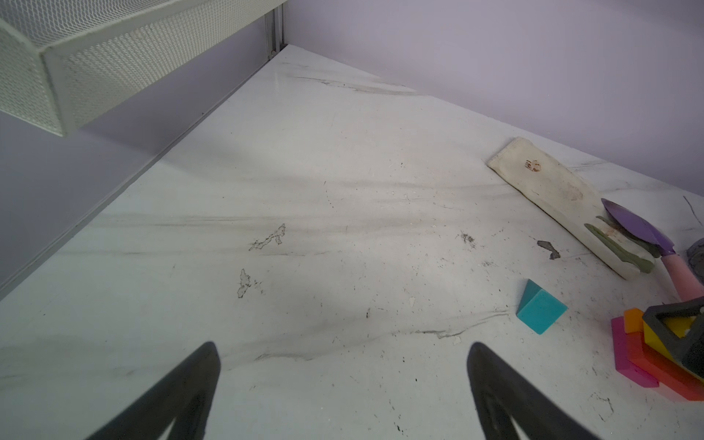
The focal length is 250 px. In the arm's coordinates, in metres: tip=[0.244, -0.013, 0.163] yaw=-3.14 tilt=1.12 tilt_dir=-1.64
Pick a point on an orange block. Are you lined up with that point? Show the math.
Orange block: at (634, 314)
Where the gripper would land if lowered vertically: (315, 392)
Offset right in the image ≈ 0.350 m
Offset up in the image ≈ 0.068 m
Image right, in the arm's axes = (cos(yaw), sin(yaw)) = (cos(-3.14), sin(-3.14)) = (-1.000, -0.002)
Image up, in the arm's axes = (-sin(yaw), cos(yaw)) = (0.002, -1.000)
Move = offset right × image right + offset up × image up = 0.350 × (-1.000, -0.002) + 0.068 × (0.002, -1.000) = (-0.350, -0.069) m
Goal = tip + move = (0.244, -0.013) + (-0.350, -0.069) = (-0.106, -0.082) m
Length of the move = √((-0.350)² + (-0.069)²) = 0.357 m
Lined up (within 0.02 m)? 0.357 ≥ 0.02, so no
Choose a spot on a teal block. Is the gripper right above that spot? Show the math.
Teal block: at (541, 307)
Where the gripper would land if lowered vertically: (315, 392)
Offset right in the image ≈ 0.241 m
Offset up in the image ≈ 0.073 m
Image right, in the arm's axes = (cos(yaw), sin(yaw)) = (cos(-3.14), sin(-3.14)) = (-1.000, -0.002)
Image up, in the arm's axes = (-sin(yaw), cos(yaw)) = (0.002, -1.000)
Move = offset right × image right + offset up × image up = 0.241 × (-1.000, -0.002) + 0.073 × (0.002, -1.000) = (-0.241, -0.073) m
Goal = tip + move = (0.244, -0.013) + (-0.241, -0.073) = (0.003, -0.086) m
Length of the move = √((-0.241)² + (-0.073)²) = 0.252 m
Lined up (within 0.02 m)? 0.252 ≥ 0.02, so no
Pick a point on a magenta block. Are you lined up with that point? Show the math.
Magenta block: at (627, 367)
Where the gripper would land if lowered vertically: (315, 392)
Offset right in the image ≈ 0.323 m
Offset up in the image ≈ 0.021 m
Image right, in the arm's axes = (cos(yaw), sin(yaw)) = (cos(-3.14), sin(-3.14)) = (-1.000, -0.002)
Image up, in the arm's axes = (-sin(yaw), cos(yaw)) = (0.002, -1.000)
Move = offset right × image right + offset up × image up = 0.323 × (-1.000, -0.002) + 0.021 × (0.002, -1.000) = (-0.323, -0.022) m
Goal = tip + move = (0.244, -0.013) + (-0.323, -0.022) = (-0.079, -0.035) m
Length of the move = √((-0.323)² + (-0.022)²) = 0.324 m
Lined up (within 0.02 m)? 0.324 ≥ 0.02, so no
